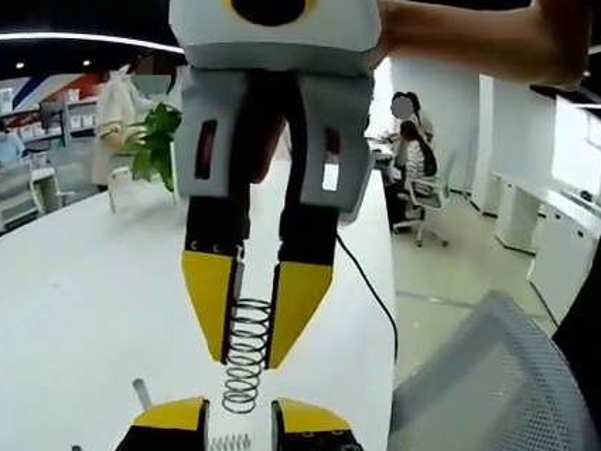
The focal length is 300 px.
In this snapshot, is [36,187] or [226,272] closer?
[226,272]

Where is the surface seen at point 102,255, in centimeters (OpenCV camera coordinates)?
(-44.7, 5.8, 57.1)

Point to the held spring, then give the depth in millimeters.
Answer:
(246, 351), 112 millimeters

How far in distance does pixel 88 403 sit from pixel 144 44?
5761 millimetres

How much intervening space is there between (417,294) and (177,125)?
6.147 ft

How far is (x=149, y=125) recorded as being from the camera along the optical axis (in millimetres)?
715

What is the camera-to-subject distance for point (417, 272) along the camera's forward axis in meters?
2.297

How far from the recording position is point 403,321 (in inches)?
66.83

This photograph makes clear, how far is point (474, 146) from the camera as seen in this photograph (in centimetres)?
463.0

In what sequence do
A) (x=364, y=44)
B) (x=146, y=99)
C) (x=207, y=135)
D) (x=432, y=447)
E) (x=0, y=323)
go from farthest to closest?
(x=146, y=99) > (x=0, y=323) > (x=432, y=447) > (x=207, y=135) > (x=364, y=44)

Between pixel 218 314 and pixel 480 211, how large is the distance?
5.151 m

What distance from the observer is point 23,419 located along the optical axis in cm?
16.9

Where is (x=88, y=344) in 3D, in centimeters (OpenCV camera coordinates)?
(-29.0, 16.0, 31.3)

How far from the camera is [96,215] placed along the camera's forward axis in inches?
32.83

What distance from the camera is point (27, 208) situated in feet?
6.544

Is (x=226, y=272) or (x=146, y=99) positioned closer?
(x=226, y=272)

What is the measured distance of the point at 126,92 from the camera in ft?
4.157

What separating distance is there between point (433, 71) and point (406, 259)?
157.24 inches
